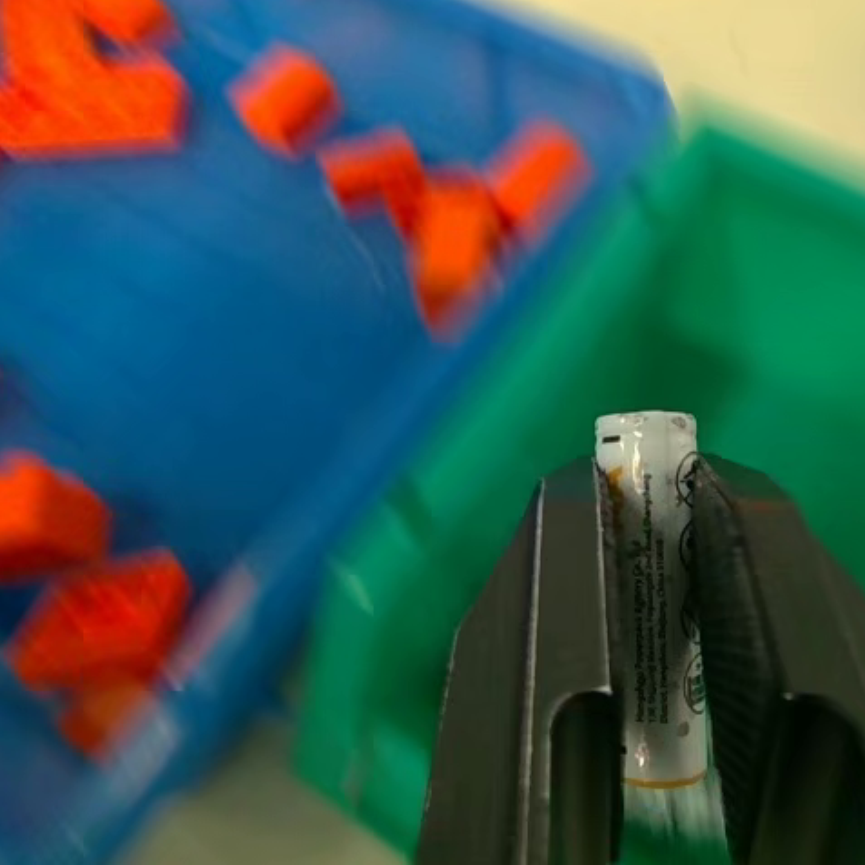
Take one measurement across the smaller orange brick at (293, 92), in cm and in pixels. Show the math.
True size ≈ 3.6 cm
Endpoints: (252, 134), (320, 66)
Apparent size = √((320 − 252)² + (134 − 66)²) = 96 px
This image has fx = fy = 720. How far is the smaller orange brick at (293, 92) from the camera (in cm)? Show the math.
Distance = focal length × true size ÷ apparent size = 720 × 3.6 ÷ 96 = 27.0 cm
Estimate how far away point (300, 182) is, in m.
0.255
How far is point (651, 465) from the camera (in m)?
0.090
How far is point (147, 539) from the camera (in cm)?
19.9
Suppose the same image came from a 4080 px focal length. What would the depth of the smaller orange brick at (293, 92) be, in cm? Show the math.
Distance = focal length × true size ÷ apparent size = 4080 × 3.6 ÷ 96 = 153.0 cm
